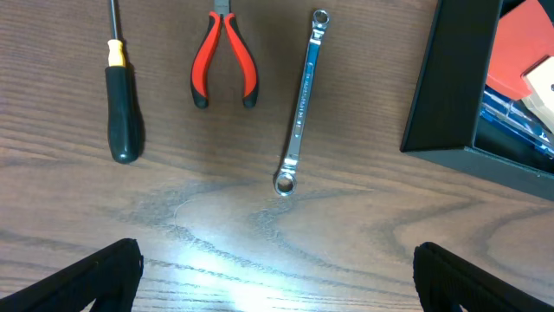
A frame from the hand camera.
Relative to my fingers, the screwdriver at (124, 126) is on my left.
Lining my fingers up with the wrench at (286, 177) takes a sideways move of 6mm to the right.
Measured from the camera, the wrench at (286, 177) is 242mm away.
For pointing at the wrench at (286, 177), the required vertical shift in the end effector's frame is down.
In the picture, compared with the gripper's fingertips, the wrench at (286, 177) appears higher.
